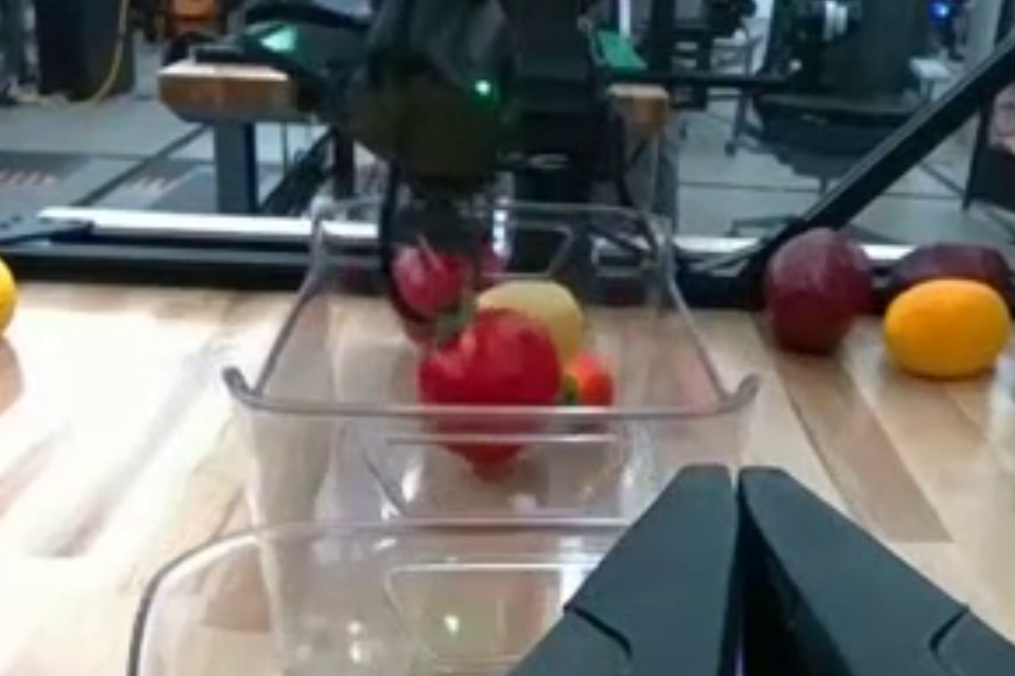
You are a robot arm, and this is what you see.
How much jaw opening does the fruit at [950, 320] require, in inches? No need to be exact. About 3 inches
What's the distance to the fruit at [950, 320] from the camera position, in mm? About 657 millimeters
